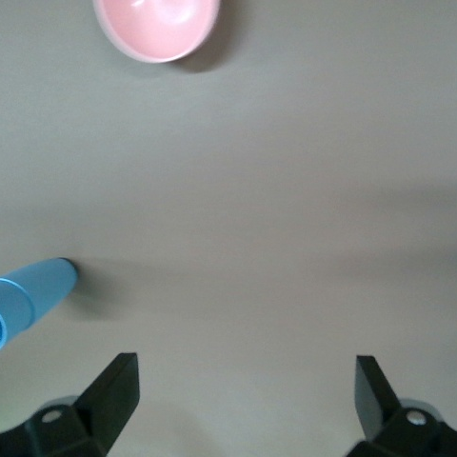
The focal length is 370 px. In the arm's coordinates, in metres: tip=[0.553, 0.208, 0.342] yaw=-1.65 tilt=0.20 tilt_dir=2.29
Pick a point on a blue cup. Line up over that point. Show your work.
Blue cup: pixel (10, 302)
Spot straight below the gripper: (300, 208)
Gap right in the image ≈ -0.339 m
Gap up in the image ≈ -0.094 m
Image right, in the arm's axes = (cos(yaw), sin(yaw)) = (cos(-1.65), sin(-1.65)) = (-0.079, -0.997)
Image up, in the arm's axes = (-sin(yaw), cos(yaw)) = (0.997, -0.079)
Move = gap right · image right + gap up · image up = -0.339 · (-0.079, -0.997) + (-0.094) · (0.997, -0.079) = (-0.067, 0.345) m
Goal = tip + move = (0.553, 0.208) + (-0.067, 0.345) = (0.486, 0.553) m
Length of the move = √((-0.067)² + 0.345²) = 0.351 m
Lined up to begin with (within 0.02 m)? 0.351 ≥ 0.02, so no
